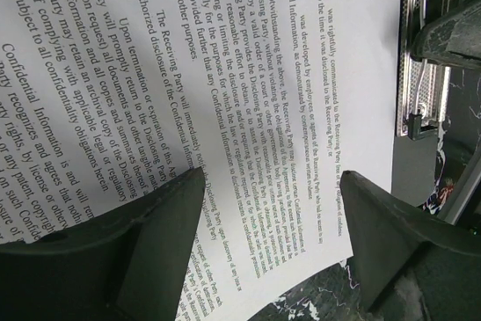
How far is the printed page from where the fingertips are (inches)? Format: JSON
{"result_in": 2.7}
